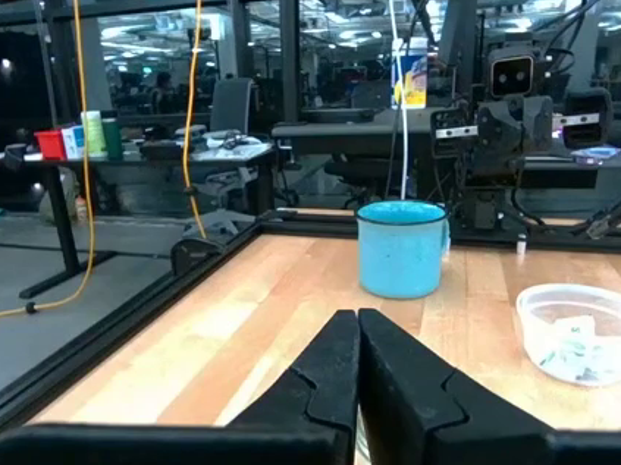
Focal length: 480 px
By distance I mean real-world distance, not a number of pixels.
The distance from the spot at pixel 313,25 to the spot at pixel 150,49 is 1.36 metres.
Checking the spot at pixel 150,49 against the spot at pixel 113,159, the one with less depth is the spot at pixel 113,159.
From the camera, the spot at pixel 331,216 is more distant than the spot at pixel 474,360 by 0.43 metres.
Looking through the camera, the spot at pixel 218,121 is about 3.21 metres away.
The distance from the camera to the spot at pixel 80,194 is 3.12 metres.
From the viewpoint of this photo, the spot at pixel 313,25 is 3.18 metres away.
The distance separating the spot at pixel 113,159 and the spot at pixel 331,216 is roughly 1.67 metres.
